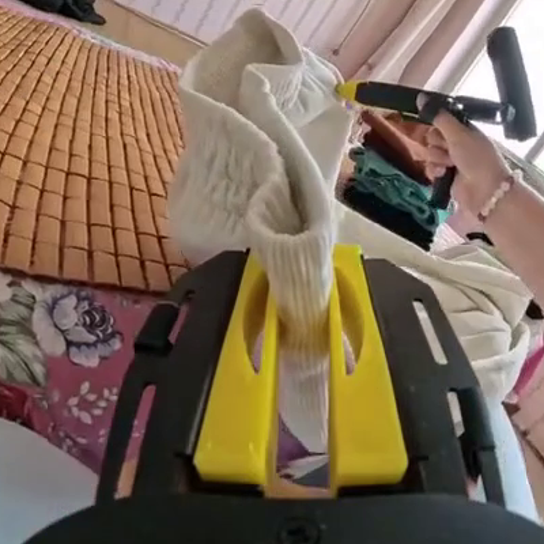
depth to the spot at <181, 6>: 181.7cm.
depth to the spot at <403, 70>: 231.8cm.
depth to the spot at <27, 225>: 31.6cm.
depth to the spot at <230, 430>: 7.0cm.
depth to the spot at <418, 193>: 85.1cm.
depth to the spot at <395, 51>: 221.6cm.
